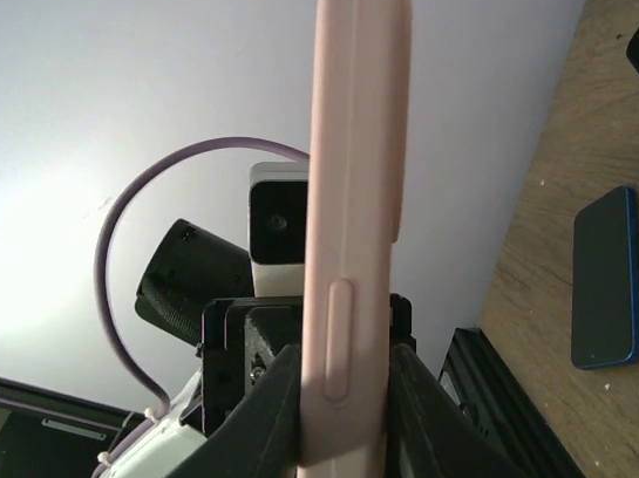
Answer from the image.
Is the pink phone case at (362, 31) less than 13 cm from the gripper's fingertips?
Yes.
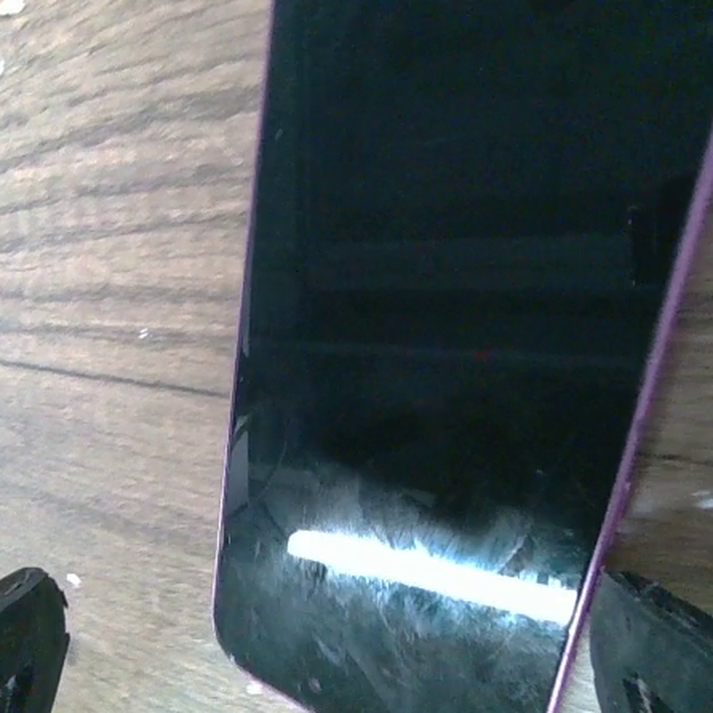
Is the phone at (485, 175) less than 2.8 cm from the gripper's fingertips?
No.
